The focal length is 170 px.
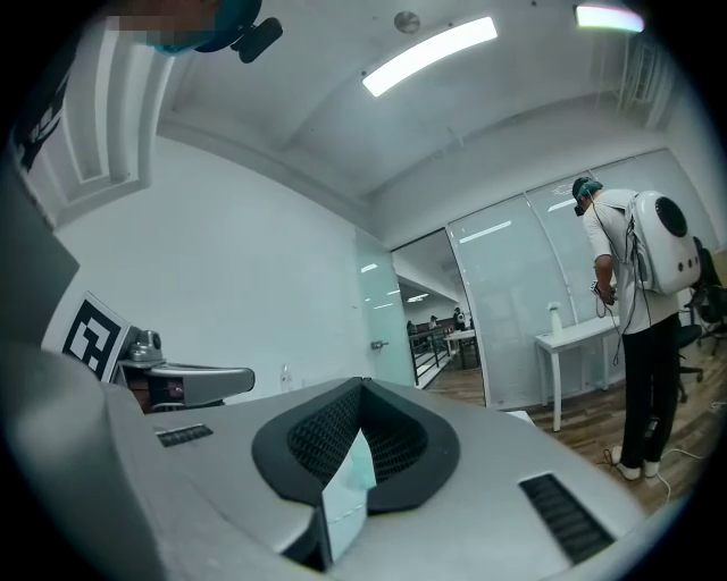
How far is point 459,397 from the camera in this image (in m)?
1.912

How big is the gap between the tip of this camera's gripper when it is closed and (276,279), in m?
1.169

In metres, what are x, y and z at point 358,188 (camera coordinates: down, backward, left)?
(-1.559, -2.463, 0.077)

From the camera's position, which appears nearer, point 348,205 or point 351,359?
point 351,359

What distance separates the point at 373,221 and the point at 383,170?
0.814 m

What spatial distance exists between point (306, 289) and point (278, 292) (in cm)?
22.2

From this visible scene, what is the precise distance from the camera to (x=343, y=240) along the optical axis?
5.884 ft

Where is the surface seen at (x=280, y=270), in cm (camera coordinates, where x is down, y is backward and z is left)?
(-12.8, -114.5, 59.0)

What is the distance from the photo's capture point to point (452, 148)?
1824mm

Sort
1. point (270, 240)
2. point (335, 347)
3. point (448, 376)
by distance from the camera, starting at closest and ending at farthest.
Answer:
point (270, 240) < point (335, 347) < point (448, 376)

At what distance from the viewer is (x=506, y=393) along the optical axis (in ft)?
4.249

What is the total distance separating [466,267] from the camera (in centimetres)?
177.8

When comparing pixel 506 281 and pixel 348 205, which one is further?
pixel 348 205

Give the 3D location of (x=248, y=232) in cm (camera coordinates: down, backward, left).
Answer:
(-39.0, -102.3, 79.1)

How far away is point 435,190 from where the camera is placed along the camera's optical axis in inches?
82.82

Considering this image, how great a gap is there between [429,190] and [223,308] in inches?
104.94

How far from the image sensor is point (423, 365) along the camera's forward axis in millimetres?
3386

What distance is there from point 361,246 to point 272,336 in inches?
53.78

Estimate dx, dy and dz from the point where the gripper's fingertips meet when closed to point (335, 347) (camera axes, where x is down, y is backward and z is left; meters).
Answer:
(0.417, -1.208, 0.212)

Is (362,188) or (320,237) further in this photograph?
(362,188)

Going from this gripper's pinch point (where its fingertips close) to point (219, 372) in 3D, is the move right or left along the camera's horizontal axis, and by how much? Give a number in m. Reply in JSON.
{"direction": "left", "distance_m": 0.127}

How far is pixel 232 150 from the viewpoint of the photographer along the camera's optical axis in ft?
3.581

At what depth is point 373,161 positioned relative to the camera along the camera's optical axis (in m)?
2.046

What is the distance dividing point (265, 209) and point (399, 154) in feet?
6.252

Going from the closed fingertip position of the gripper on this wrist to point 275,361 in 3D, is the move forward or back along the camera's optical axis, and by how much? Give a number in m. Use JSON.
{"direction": "forward", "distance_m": 0.835}

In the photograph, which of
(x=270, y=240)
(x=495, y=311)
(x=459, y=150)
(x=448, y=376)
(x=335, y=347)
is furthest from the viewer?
(x=448, y=376)

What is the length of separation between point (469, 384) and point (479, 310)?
1451 millimetres
